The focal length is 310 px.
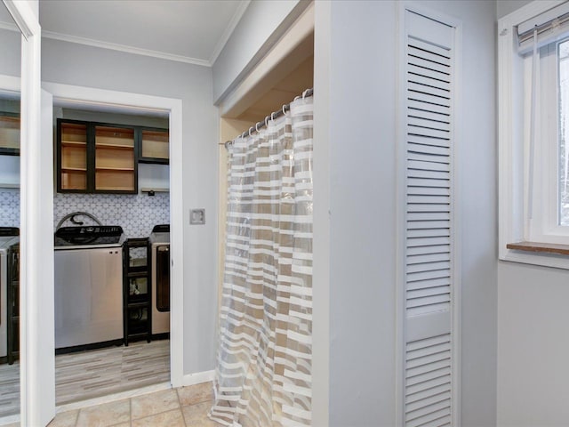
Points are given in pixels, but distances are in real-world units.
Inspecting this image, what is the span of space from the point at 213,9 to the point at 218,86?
23.5 inches

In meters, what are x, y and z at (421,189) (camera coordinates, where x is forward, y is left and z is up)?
(1.19, -0.53, 0.09)

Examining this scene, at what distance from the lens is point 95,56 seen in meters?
2.23

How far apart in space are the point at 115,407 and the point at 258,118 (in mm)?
2394

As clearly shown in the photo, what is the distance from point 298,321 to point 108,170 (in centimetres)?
325

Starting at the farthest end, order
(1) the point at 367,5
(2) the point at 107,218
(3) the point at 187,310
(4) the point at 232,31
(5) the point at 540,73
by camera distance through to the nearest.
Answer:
(2) the point at 107,218 → (3) the point at 187,310 → (4) the point at 232,31 → (5) the point at 540,73 → (1) the point at 367,5

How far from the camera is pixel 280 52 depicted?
1.50 m

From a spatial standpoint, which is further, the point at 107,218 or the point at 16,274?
the point at 107,218

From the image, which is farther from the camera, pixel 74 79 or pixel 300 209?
pixel 74 79

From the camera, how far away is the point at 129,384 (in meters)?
2.47

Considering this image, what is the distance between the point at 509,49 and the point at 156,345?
367cm

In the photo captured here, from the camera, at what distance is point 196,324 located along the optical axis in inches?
98.0

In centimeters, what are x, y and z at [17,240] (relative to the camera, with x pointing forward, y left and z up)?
(139, 120, -12)

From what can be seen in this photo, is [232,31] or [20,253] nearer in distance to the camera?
[20,253]

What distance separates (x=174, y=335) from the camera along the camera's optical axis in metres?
2.43

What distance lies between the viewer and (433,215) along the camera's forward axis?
121cm

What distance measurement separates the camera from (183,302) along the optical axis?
8.02ft

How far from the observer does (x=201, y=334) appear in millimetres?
2512

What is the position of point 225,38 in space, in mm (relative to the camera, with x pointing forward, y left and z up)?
(2127, 405, 1197)

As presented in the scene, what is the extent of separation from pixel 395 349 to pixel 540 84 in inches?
48.7

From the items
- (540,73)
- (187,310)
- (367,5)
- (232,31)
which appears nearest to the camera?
(367,5)

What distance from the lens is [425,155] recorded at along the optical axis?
1.20 metres

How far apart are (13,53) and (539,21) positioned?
215 cm
